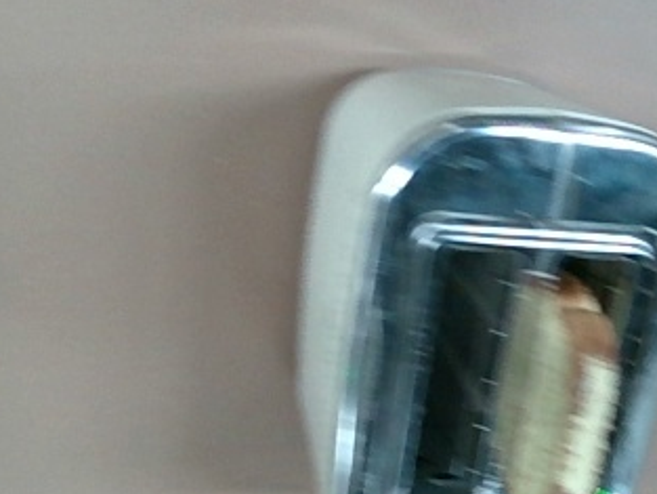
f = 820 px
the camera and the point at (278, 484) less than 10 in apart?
no
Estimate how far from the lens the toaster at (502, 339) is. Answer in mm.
366 mm
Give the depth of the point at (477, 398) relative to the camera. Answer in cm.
38.5 cm
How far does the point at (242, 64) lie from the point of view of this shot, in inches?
19.0 in
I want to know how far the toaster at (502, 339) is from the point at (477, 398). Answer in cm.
3.7 cm
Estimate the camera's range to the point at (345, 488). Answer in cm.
38.2 cm
